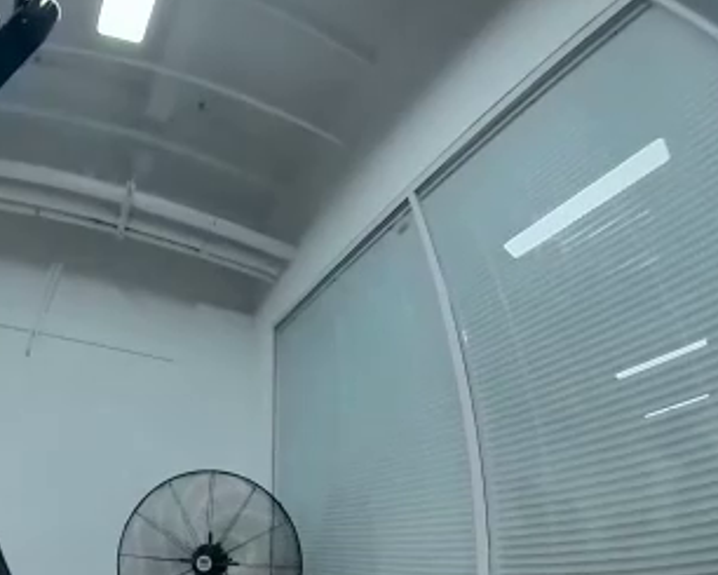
Say whether the point at (266,308) is located less than 4000 millimetres from the camera that shot this.
Options: No | Yes
Yes

Say whether the point at (332,538) is located less than 400 millimetres from the camera that shot this.
Options: No | Yes
No

Say whether the point at (444,242) is located less than 960 millimetres from the camera that shot this.
Options: No | Yes
No

Say whether the point at (238,498) is located less than 800 millimetres from the camera that shot this.
Options: No | Yes
No

Say whether the point at (393,402) is located less than 2000 millimetres from the camera that shot this.
Options: No | Yes
Yes

Say whether the point at (193,296) is located less than 1000 millimetres from the camera that shot this.
Options: Yes | No
No

What depth does the camera see the point at (17,555) at?
Options: 677 millimetres | 1350 millimetres
677 millimetres

